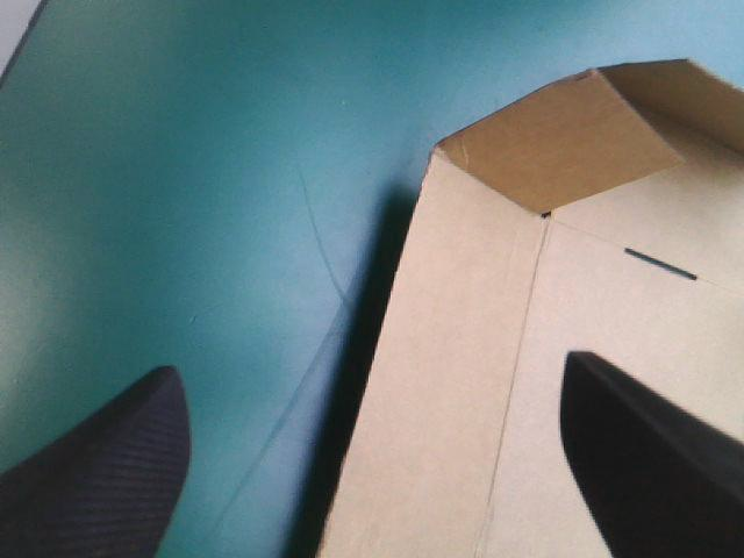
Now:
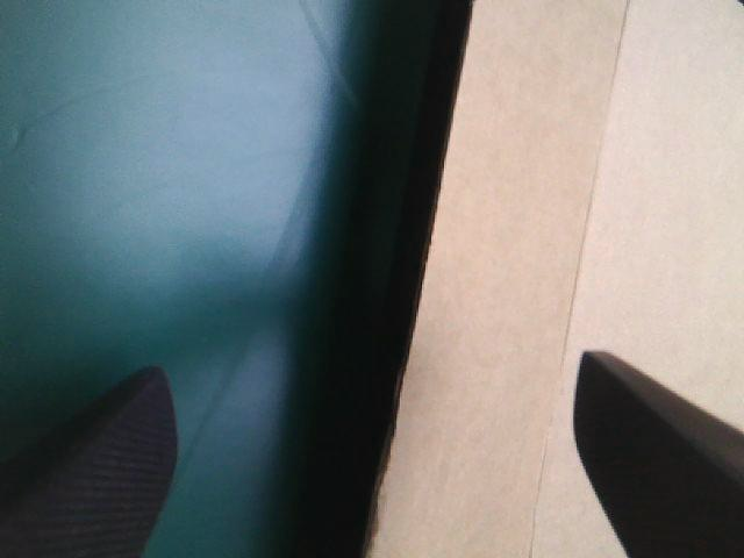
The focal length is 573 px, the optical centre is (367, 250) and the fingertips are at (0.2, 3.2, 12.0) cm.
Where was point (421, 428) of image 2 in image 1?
[357, 501]
